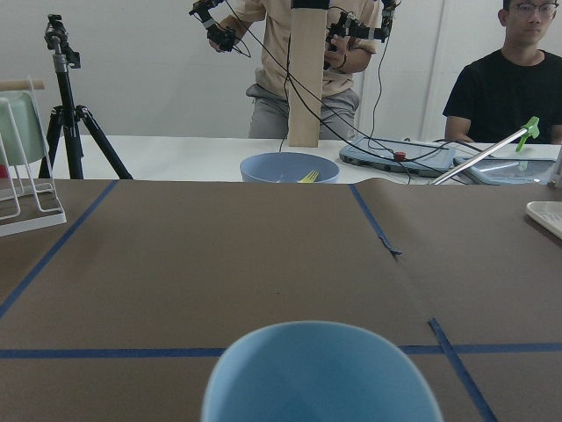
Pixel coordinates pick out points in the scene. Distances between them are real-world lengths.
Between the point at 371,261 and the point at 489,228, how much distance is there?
0.695 feet

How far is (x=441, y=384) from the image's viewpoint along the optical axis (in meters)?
0.318

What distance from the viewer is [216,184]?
2.256 feet

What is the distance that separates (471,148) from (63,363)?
4.208ft

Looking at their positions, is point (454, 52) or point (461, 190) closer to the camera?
point (461, 190)

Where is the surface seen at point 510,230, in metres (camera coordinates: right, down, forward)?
(0.319, 0.024, 0.568)

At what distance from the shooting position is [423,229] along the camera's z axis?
562mm

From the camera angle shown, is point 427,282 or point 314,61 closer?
point 427,282

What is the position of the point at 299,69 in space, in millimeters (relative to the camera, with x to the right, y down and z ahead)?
(52, -425, 1203)

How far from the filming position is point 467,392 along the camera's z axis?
1.024 feet

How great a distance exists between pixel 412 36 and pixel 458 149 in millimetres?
1440

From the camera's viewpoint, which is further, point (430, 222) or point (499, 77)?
point (499, 77)

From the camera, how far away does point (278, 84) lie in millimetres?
1572

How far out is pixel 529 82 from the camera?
5.312ft

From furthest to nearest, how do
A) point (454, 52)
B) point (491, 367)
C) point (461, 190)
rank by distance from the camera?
1. point (454, 52)
2. point (461, 190)
3. point (491, 367)

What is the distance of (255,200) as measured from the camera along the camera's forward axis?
24.91 inches

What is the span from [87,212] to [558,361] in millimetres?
573

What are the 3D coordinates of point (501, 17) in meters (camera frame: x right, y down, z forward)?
(0.886, -0.789, 1.634)

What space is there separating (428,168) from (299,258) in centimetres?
69.3

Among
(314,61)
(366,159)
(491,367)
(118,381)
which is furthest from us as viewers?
(314,61)

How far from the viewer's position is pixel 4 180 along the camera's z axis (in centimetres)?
65.9

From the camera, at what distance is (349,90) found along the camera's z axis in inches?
64.36

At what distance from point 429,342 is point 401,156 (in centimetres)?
78.7
